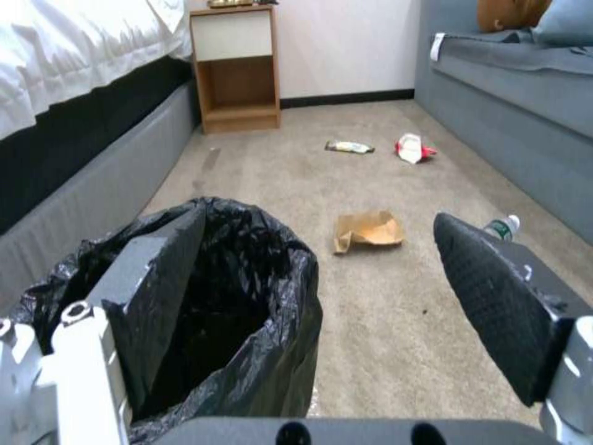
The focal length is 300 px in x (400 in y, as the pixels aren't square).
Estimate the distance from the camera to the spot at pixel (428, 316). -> Depth: 0.619 meters.
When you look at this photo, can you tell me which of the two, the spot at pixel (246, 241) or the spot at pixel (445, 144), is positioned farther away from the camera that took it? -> The more distant is the spot at pixel (445, 144).
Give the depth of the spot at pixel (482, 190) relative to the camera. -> The camera is 0.981 meters from the spot at pixel (482, 190).
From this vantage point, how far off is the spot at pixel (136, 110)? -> Maybe 1.024 meters.
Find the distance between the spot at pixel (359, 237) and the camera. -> 0.757 meters, roughly.
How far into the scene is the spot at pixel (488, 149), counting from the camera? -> That's 1.118 meters.
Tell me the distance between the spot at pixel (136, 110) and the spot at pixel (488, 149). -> Estimated: 1.269 meters.
